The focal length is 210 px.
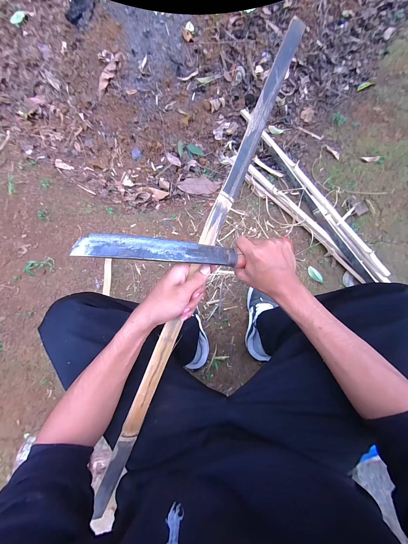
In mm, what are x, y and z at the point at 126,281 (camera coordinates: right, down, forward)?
(-305, 38, 831)

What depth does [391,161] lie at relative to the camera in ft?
2.81

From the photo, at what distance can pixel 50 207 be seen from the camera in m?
0.90

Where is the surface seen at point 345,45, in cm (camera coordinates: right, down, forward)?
(71.5, -114.1, 106.7)

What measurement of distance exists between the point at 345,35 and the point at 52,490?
1.89 meters

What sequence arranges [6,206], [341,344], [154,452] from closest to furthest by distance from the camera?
[341,344] < [154,452] < [6,206]

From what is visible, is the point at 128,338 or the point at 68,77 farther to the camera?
the point at 68,77

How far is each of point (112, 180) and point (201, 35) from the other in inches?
31.43

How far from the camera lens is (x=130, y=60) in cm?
97.8

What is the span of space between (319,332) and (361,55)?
4.915 ft

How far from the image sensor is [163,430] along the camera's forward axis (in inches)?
14.74

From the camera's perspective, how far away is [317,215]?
2.698 feet

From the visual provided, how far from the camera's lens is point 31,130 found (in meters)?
1.08

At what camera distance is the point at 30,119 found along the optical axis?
1.08 meters

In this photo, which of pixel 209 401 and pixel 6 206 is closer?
pixel 209 401

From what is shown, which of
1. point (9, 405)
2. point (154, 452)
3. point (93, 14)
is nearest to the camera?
point (154, 452)

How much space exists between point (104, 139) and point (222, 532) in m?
1.32

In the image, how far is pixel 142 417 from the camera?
354mm

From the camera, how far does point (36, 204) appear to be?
903 mm

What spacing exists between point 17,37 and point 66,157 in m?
0.78

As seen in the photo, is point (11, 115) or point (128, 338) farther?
point (11, 115)

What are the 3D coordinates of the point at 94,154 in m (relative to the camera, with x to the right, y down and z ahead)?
(-0.535, -0.577, 1.038)

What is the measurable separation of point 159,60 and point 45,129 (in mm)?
662
